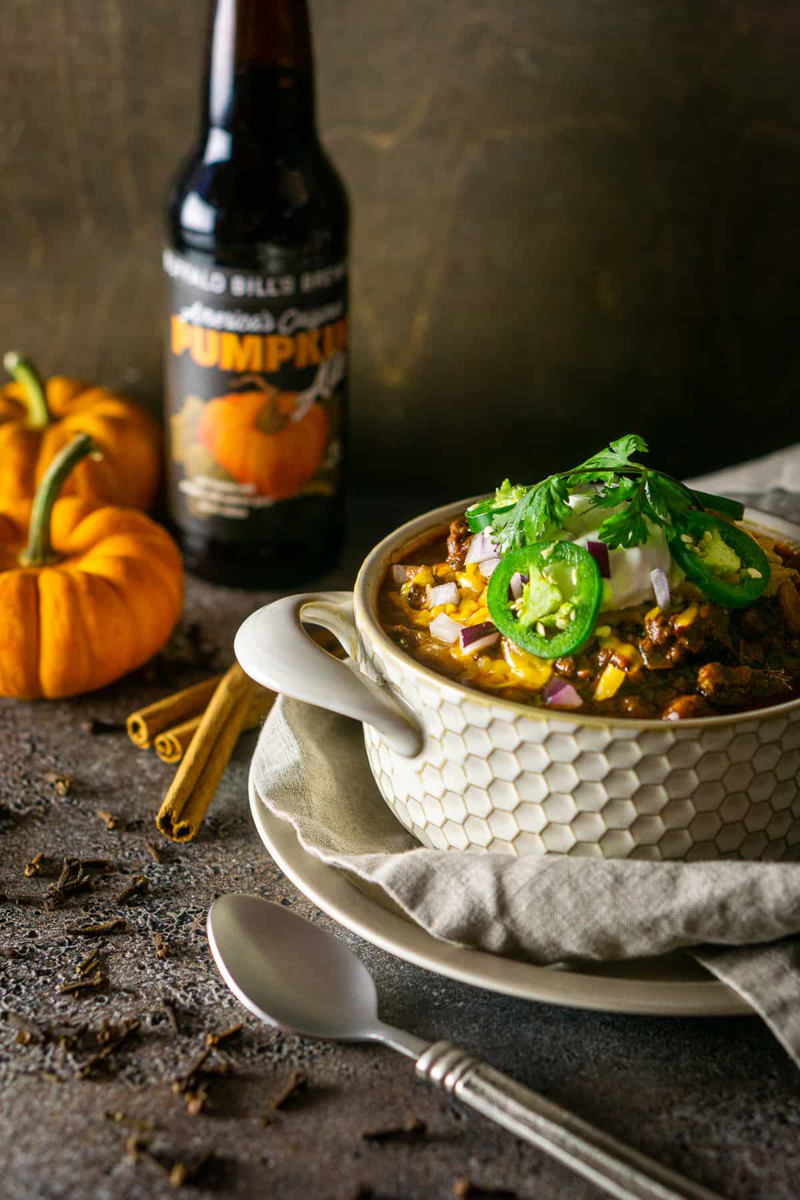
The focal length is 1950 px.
The jalapeño slice at (547, 598): less than 60 inches from camera? Reply YES or NO. YES
Distance between the cinnamon stick at (207, 757) and the beige ceramic plate at (491, 969) please
Round it. ~8 inches
How far back from the lens is the beige ceramic plate? Round it. ~23 inches
I'm trying to figure out how much farther back the cinnamon stick at (207, 757) is than the cilantro sprig at (611, 493). Any idea? Round it. ~4 inches
From where this photo was taken, how far away is the spoon bowl at (297, 975)? Round it. ~24 inches
